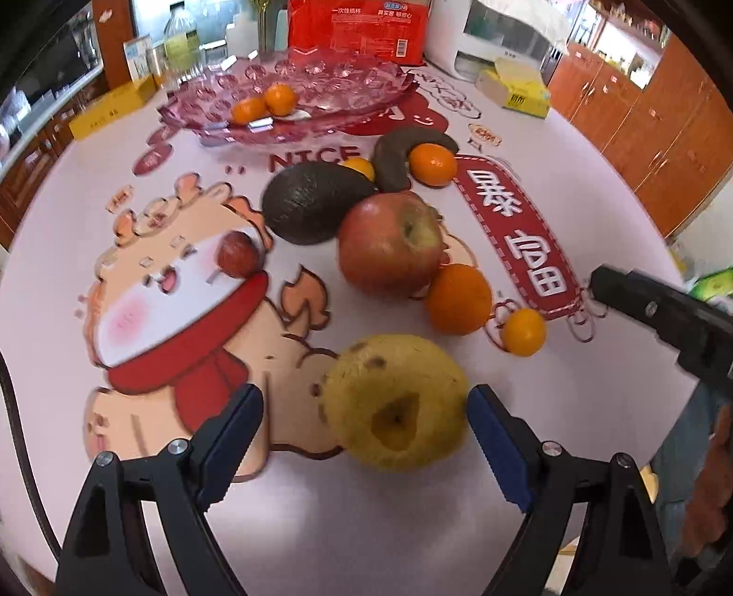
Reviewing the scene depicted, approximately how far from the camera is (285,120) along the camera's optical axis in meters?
0.173

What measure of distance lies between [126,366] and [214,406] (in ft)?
0.260

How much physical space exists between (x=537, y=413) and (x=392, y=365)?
0.452 feet

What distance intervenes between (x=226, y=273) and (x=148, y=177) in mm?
195

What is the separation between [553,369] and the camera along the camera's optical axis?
187mm

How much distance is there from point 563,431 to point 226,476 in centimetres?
22.1

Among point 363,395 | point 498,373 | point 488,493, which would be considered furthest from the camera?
point 498,373

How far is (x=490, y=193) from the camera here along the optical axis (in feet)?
0.885

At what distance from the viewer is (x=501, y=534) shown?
0.418 ft

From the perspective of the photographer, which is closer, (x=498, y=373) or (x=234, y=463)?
(x=234, y=463)

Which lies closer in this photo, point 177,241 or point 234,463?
point 234,463

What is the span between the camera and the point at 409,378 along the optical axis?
0.371ft

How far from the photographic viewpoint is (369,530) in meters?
0.126

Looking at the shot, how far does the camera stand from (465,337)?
0.190m

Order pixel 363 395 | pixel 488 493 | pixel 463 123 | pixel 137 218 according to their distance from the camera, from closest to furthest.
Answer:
pixel 363 395 < pixel 488 493 < pixel 137 218 < pixel 463 123

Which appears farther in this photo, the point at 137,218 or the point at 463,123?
the point at 463,123

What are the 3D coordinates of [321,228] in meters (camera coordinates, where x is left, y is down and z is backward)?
(0.029, -0.045, -0.184)

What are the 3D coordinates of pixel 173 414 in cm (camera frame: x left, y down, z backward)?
(12.0, 7.1, -14.0)

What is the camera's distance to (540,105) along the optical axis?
16.11 inches

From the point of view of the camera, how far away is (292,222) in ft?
0.574

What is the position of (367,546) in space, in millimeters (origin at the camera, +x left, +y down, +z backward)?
(-1, 143, -121)

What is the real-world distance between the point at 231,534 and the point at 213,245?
7.96 inches

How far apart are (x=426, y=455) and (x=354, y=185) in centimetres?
16.6
